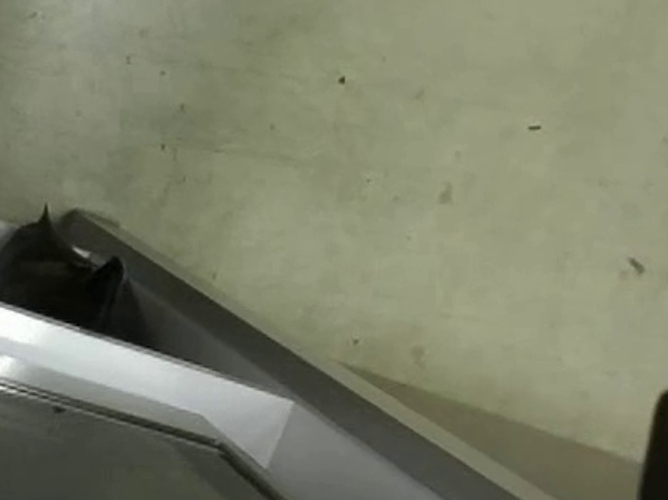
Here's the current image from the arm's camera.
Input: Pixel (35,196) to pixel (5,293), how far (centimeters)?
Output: 29.8 cm
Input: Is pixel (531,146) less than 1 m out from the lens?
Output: No.
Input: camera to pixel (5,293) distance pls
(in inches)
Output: Estimated at 37.8 in.
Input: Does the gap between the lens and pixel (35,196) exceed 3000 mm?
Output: No.
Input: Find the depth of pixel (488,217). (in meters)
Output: I'd estimate 1.498 m.
